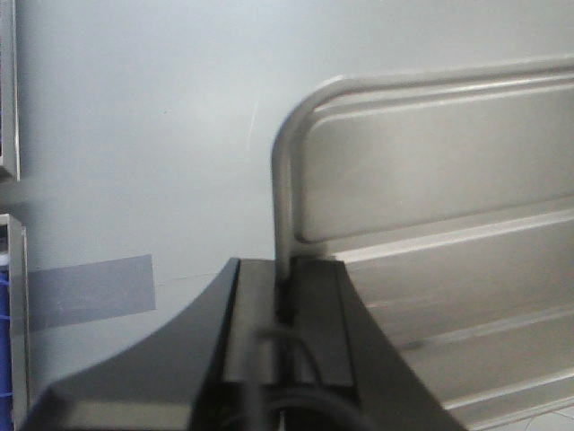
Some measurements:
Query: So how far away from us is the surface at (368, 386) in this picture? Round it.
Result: 7 cm
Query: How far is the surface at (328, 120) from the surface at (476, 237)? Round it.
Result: 7 cm
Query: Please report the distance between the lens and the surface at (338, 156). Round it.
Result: 12 cm
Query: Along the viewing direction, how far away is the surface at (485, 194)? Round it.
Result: 15 cm
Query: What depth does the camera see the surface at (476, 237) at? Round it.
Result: 16 cm
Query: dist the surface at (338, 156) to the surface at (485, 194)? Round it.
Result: 6 cm
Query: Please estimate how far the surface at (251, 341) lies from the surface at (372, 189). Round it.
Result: 6 cm
